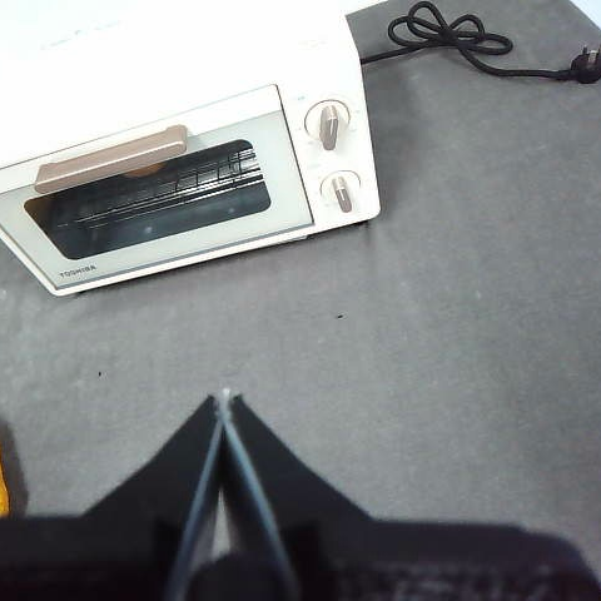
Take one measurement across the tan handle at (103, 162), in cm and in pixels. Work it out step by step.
True span ≈ 13.0 cm
Endpoints: (35, 183), (185, 138)
Span in pixels = √((185 - 35)² + (183 - 138)²) = 157 px
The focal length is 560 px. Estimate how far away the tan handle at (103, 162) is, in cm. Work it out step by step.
Distance from the camera = focal length × true span / span in pixels = 560 × 13.0 / 157 = 46.4 cm
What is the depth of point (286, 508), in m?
0.08
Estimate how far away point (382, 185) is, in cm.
61.1
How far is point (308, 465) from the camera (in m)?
0.46
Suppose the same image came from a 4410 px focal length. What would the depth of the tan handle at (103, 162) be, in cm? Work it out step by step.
Distance from the camera = focal length × true span / span in pixels = 4410 × 13.0 / 157 = 365.2 cm
